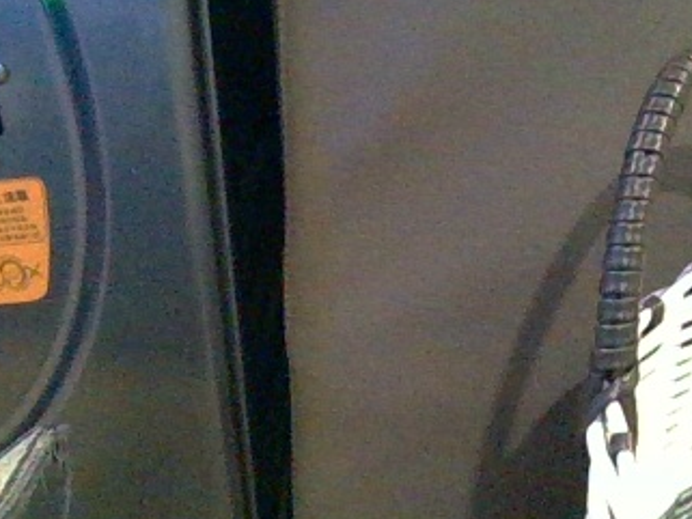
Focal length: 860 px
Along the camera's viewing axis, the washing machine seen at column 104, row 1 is 28.1 centimetres out.
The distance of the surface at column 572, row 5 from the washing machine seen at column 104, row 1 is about 15.7 centimetres.
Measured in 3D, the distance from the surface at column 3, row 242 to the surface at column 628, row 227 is 24.1 centimetres.
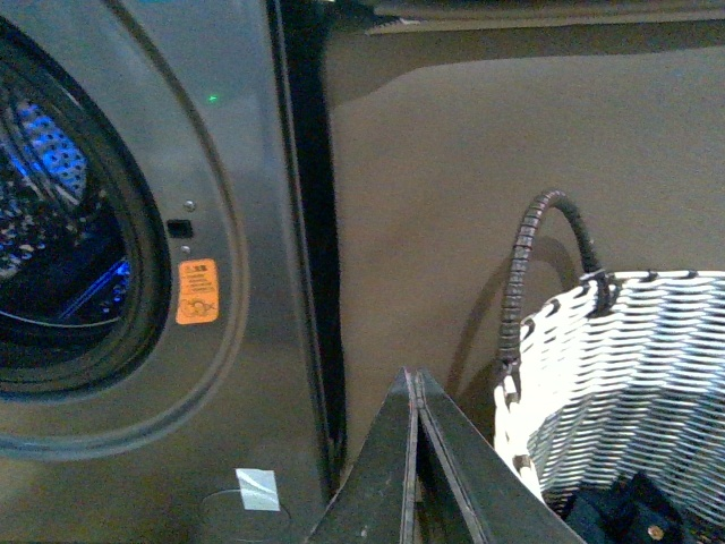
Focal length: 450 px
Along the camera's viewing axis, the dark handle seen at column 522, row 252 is 21.6 centimetres out.
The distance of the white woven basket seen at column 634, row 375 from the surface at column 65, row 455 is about 53.1 centimetres.
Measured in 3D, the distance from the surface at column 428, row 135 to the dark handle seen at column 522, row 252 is 11.4 centimetres.
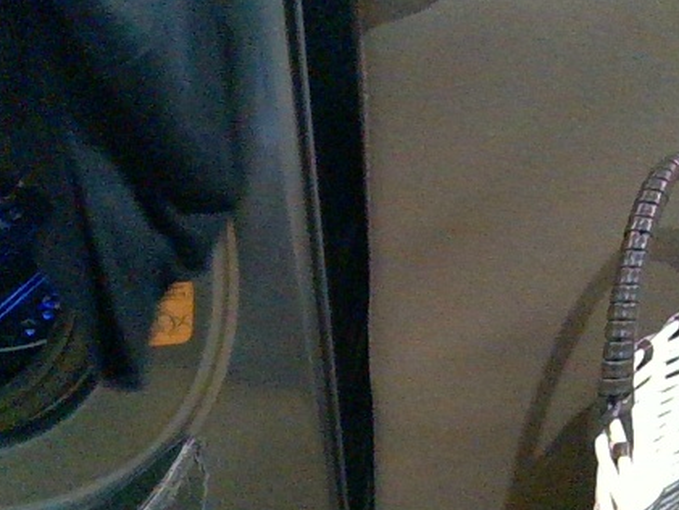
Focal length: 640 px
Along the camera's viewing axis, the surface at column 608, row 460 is 17.6 centimetres out.
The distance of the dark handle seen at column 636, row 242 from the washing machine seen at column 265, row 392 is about 23.0 centimetres.
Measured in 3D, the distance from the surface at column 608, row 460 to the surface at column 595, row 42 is 18.1 centimetres.
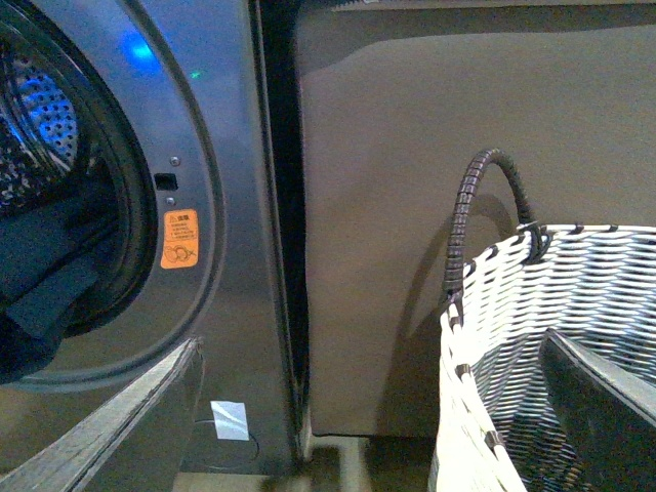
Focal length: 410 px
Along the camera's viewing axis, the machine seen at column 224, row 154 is 30.9 centimetres out.
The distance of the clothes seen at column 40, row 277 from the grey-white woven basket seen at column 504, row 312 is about 40.4 centimetres.
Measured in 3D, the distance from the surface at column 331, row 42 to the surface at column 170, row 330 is 30.4 centimetres.
